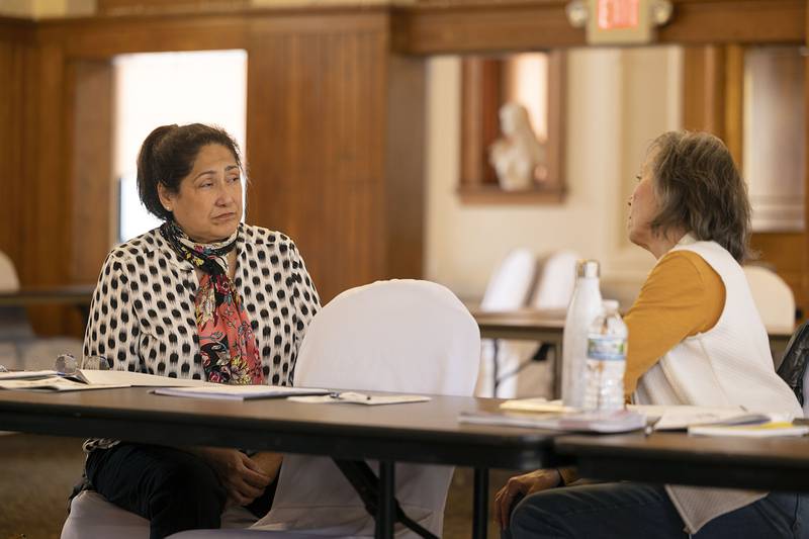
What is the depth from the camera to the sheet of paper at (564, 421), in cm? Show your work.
Edge pixels: (461, 422), (647, 420)
Physical span parallel to the image plane: about 26.6 cm
Span in the image = sqrt((647 - 461)^2 + (422 - 420)^2) = 186 px
Focal length: about 2190 px
Depth = focal length * physical span / span in the image = 2190 * 26.6 / 186 = 313.2 cm
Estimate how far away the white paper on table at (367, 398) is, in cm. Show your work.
Edge pixels: (289, 396), (426, 402)
Physical span parallel to the image plane: about 23.2 cm
Span in the image = sqrt((426 - 289)^2 + (402 - 396)^2) = 137 px
Depth = focal length * physical span / span in the image = 2190 * 23.2 / 137 = 370.9 cm
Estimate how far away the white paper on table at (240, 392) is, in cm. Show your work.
Edge pixels: (156, 388), (326, 394)
Physical span parallel to the image plane: about 29.6 cm
Span in the image = sqrt((326 - 156)^2 + (394 - 388)^2) = 170 px
Depth = focal length * physical span / span in the image = 2190 * 29.6 / 170 = 381.3 cm
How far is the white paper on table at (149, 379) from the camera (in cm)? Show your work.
Edge pixels: (78, 376), (203, 381)
Physical span parallel to the image plane: about 23.9 cm
Span in the image = sqrt((203 - 78)^2 + (381 - 376)^2) = 125 px
Depth = focal length * physical span / span in the image = 2190 * 23.9 / 125 = 418.7 cm
